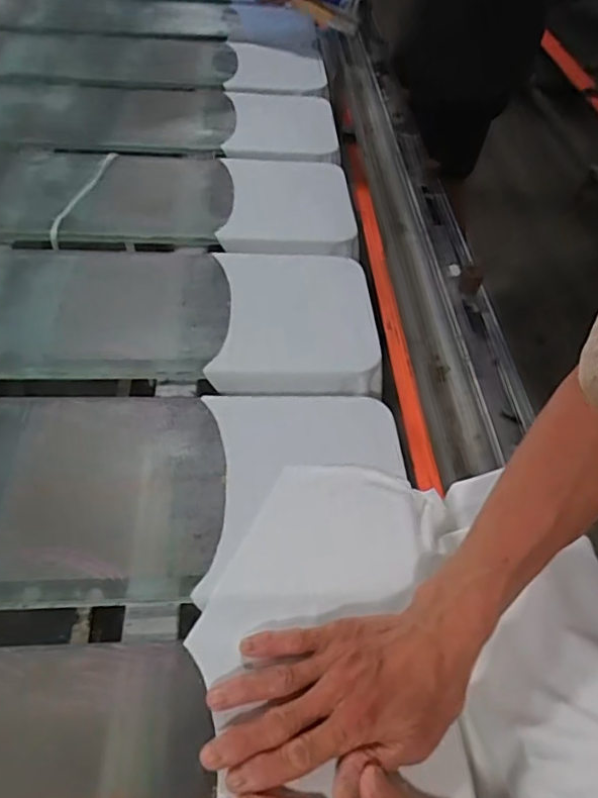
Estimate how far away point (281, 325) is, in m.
0.667
